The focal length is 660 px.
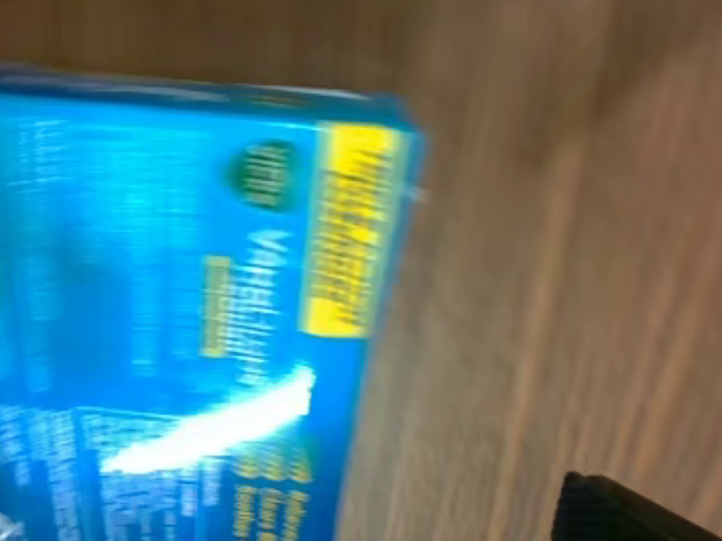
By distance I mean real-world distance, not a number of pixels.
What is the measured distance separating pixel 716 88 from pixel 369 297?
0.246 feet

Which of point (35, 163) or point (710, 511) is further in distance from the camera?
point (710, 511)

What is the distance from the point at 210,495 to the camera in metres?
0.126

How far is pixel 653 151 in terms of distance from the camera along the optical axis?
0.436 ft

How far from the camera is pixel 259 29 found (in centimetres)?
11.6

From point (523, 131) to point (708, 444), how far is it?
0.302 feet

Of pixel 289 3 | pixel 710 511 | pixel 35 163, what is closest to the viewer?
pixel 35 163

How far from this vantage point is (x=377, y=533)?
179mm

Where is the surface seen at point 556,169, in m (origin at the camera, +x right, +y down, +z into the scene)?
(0.037, -0.019, 0.133)

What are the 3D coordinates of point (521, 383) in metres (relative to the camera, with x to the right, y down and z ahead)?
(0.035, 0.025, 0.157)

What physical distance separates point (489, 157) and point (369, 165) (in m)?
0.041

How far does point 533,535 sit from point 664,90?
0.115m

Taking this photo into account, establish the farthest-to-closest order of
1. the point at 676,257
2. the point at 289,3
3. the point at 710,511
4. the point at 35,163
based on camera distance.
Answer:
the point at 710,511, the point at 676,257, the point at 289,3, the point at 35,163

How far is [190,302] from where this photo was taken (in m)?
0.105

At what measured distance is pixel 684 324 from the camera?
0.152 meters

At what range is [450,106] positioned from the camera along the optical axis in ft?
0.412

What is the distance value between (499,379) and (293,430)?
57mm

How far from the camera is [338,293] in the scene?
0.351ft

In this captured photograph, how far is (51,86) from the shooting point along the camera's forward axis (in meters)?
0.094

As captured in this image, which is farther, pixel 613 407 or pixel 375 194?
pixel 613 407

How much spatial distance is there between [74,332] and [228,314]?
27 millimetres

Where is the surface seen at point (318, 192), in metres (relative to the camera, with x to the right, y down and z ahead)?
(-0.007, -0.012, 0.099)

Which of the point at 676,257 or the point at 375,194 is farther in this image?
the point at 676,257
